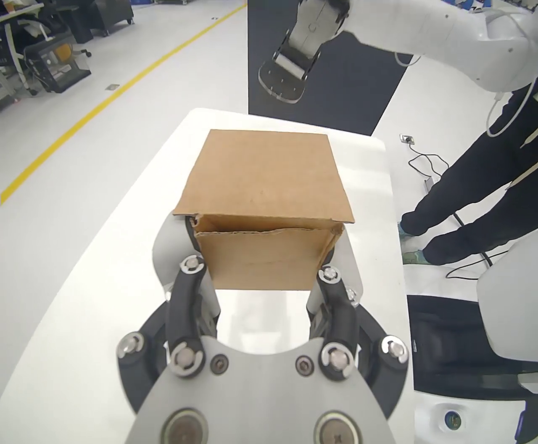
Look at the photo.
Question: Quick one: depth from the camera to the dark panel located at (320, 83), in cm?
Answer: Around 98.0 centimeters

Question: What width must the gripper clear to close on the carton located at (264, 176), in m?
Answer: Around 0.084 meters

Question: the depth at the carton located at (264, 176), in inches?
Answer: Around 4.3 inches

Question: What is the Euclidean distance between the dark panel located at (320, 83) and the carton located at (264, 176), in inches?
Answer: Around 45.0 inches

